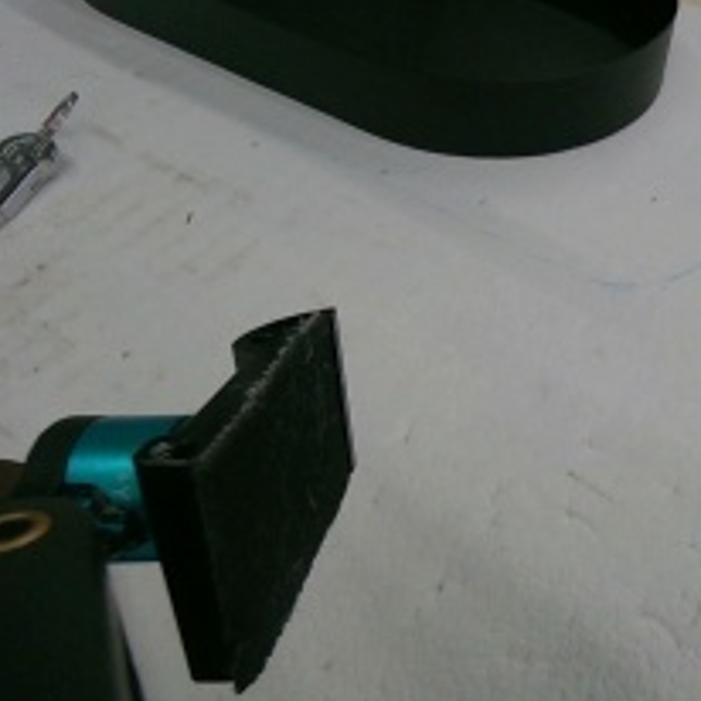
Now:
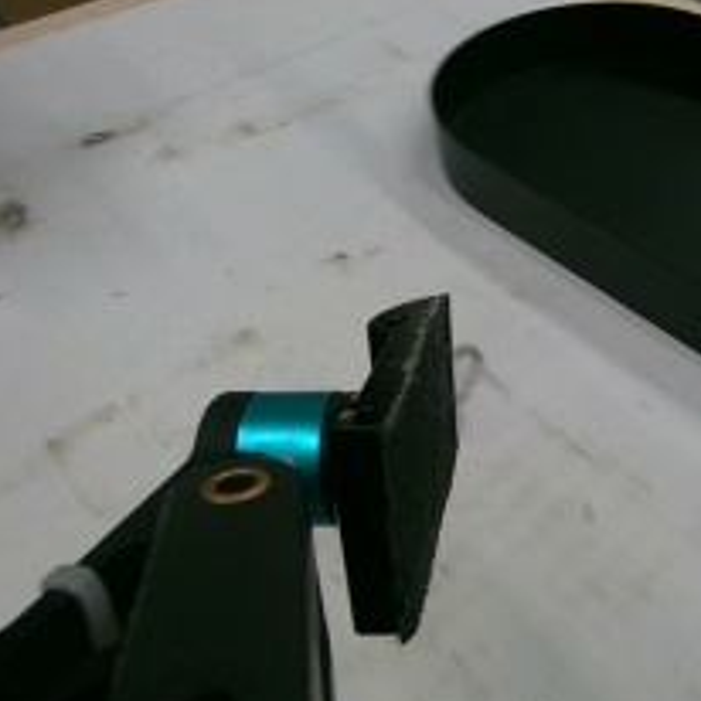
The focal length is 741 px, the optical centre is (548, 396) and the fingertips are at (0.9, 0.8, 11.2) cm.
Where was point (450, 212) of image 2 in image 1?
[81, 18]
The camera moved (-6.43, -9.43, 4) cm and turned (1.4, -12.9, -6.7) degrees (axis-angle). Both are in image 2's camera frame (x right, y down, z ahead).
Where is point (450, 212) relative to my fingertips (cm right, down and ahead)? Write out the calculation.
In image 1: (81, 18)
Lens distortion: small
Corrected for the turn = (81, 18) rotated by (-1.4, 12.9, 6.7) degrees = (331, 39)
Disparity in y = 39 - 212 = -173 px
Pixels from centre = 39 - 396 = -357 px
Depth = (focal length * move down - pixels from centre * move ahead) / disparity = (741 * (-9.43) - (-357) * 4) / (-173) = (-6987.63 - (-1428)) / (-173) = -5559.63 / (-173) = 32.1 cm
Right of the camera = (x - centre x) * depth / focal length = (450 - 548) * 32.1 / 741 = -4.2 cm
Down from the camera = (y - centre y) * depth / focal length = (212 - 396) * 32.1 / 741 = -8.0 cm
Offset = (right, down, depth) - fingertips = (-4.2, -8.0, 32.1) - (0.9, 0.8, 11.2) = (-5.1, -8.8, 20.9) cm
Would closing now pinch that exact spot? no
